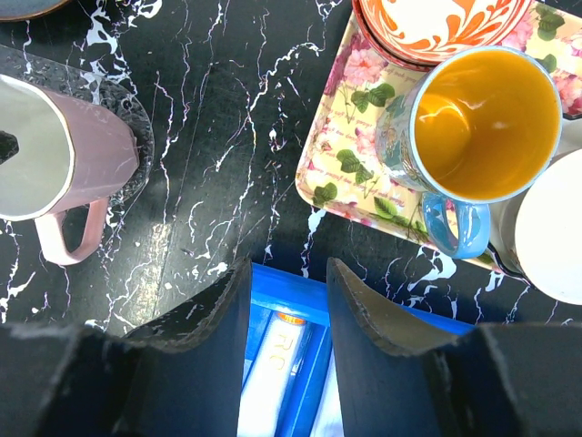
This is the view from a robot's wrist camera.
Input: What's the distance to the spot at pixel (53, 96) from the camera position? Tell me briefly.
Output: Roughly 20.8 cm.
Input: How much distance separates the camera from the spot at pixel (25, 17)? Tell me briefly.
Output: Depth: 27.9 cm.
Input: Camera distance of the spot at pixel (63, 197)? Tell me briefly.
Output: Depth: 21.4 cm.
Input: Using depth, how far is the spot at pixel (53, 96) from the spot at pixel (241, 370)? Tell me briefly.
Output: Around 19.8 cm.
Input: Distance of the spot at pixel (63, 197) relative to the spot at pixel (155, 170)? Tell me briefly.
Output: Somewhere around 11.5 cm.
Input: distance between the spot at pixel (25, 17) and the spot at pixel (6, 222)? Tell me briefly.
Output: roughly 18.1 cm
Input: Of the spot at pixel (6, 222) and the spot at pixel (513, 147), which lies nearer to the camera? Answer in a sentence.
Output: The nearer one is the spot at pixel (513, 147).
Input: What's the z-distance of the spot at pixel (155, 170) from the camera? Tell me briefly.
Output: Around 32.3 cm.
